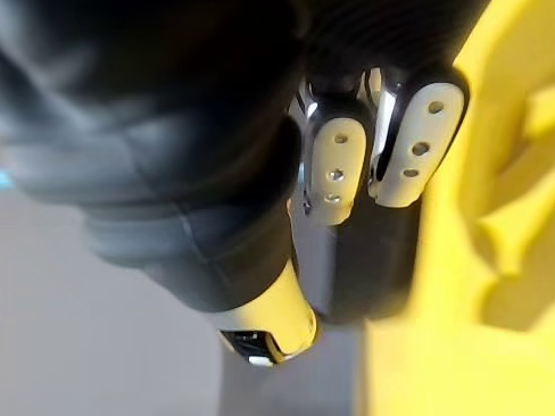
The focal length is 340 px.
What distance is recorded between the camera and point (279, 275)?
0.092 metres

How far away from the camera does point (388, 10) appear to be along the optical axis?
64 millimetres

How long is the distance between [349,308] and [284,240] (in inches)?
2.59

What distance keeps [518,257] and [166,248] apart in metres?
0.183

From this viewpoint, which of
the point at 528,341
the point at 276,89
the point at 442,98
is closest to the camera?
the point at 276,89

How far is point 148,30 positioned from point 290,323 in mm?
88

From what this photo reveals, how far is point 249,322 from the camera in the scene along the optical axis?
96 millimetres

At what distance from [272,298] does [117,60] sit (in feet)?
0.221

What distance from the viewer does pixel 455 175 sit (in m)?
0.205

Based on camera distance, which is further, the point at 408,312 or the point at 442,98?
the point at 408,312

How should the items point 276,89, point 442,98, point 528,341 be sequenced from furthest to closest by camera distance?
point 528,341 → point 442,98 → point 276,89

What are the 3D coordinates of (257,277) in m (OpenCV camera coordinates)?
(-0.005, 0.018, 0.086)

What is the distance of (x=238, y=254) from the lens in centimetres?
7.7

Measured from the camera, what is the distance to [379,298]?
0.132 metres

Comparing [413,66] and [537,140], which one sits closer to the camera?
[413,66]

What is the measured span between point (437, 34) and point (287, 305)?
7.7 centimetres

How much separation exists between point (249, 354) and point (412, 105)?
87 millimetres

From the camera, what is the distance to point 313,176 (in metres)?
0.107

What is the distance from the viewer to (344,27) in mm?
69

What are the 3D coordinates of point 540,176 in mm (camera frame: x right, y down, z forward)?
(134, -16, 168)

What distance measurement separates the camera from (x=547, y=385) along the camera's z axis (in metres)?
0.148

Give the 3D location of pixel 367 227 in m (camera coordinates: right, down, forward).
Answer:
(0.029, 0.007, 0.109)

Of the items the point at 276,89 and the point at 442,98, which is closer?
the point at 276,89
